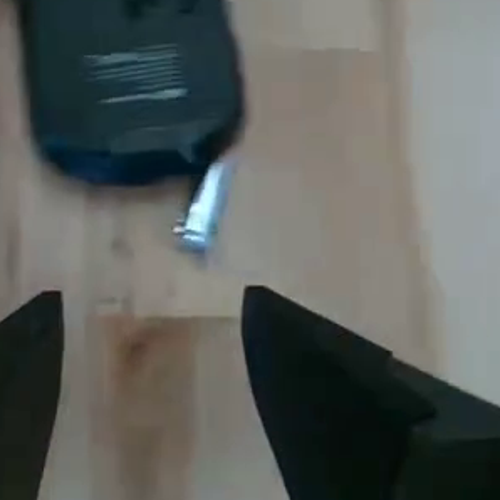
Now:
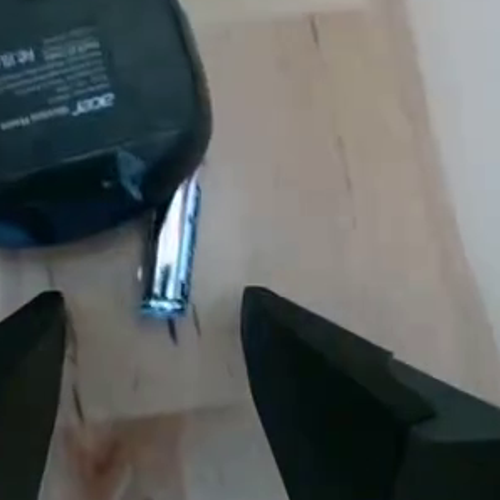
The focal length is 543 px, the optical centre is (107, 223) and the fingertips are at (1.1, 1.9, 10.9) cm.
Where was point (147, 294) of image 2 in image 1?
[186, 230]
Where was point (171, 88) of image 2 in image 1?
[222, 89]
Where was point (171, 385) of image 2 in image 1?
[196, 297]
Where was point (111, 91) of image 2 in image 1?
[182, 87]
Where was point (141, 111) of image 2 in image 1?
[200, 102]
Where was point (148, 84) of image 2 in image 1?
[207, 85]
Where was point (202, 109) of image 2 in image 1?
[242, 106]
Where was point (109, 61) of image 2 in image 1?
[183, 67]
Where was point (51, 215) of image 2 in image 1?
[127, 164]
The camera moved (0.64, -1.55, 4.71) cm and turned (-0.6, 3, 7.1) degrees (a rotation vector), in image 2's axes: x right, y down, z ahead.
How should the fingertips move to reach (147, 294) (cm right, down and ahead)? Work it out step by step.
Match in image 1: (186, 230)
Lens distortion: small
Corrected for the turn = (186, 230) rotated by (0.6, -3, -7.1) degrees = (157, 216)
Shift in y = 216 - 294 = -78 px
Pixels from centre = 216 - 223 = -7 px
Depth = (focal length × move down - pixels from centre × move ahead) / shift = (543 × (-1.55) - (-7) × 4.71) / (-78) = (-841.65 - (-32.97)) / (-78) = -808.68 / (-78) = 10.4 cm
Right of the camera = (x - centre x) × depth / focal length = (147 - 107) × 10.4 / 543 = 0.8 cm
Down from the camera = (y - centre y) × depth / focal length = (294 - 223) × 10.4 / 543 = 1.4 cm
Offset = (right, down, depth) - fingertips = (0.8, 1.4, 10.4) - (1.1, 1.9, 10.9) = (-0.3, -0.5, -0.5) cm
If I closed now, would that point be between the fingertips? yes
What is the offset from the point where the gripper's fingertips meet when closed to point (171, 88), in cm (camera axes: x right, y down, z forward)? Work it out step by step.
Match in image 1: (222, 89)
Lens distortion: small
Corrected for the turn = (222, 89) rotated by (0.6, -3, -7.1) degrees = (175, 73)
Shift in y = 73 - 88 = -15 px
Pixels from centre = 73 - 223 = -150 px
Depth = (focal length × move down - pixels from centre × move ahead) / shift = (543 × (-1.55) - (-150) × 4.71) / (-15) = (-841.65 - (-706.5)) / (-15) = -135.15 / (-15) = 9.0 cm
Right of the camera = (x - centre x) × depth / focal length = (171 - 107) × 9.0 / 543 = 1.1 cm
Down from the camera = (y - centre y) × depth / focal length = (88 - 223) × 9.0 / 543 = -2.2 cm
Offset = (right, down, depth) - fingertips = (1.1, -2.2, 9.0) - (1.1, 1.9, 10.9) = (0.0, -4.1, -1.9) cm
If I closed now, would that point be between the fingertips? no
